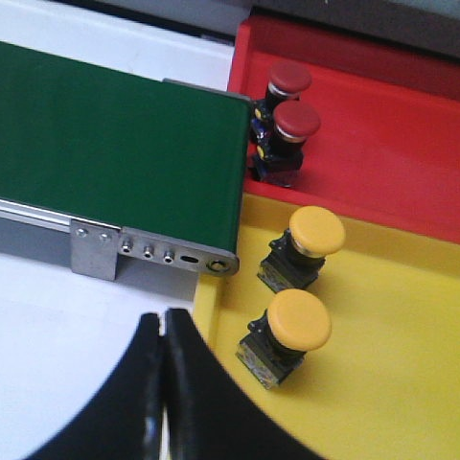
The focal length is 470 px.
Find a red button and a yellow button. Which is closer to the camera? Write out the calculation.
Red button: at (295, 117), depth ≈ 37.7 cm
Yellow button: at (297, 316), depth ≈ 27.7 cm
Compare the depths: 27.7 < 37.7
Closer: yellow button
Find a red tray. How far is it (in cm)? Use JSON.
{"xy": [387, 162], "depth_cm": 47.1}
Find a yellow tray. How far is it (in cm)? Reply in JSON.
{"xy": [382, 392], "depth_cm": 33.6}
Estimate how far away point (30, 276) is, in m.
0.354
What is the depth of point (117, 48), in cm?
52.3
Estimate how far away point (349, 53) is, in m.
0.523
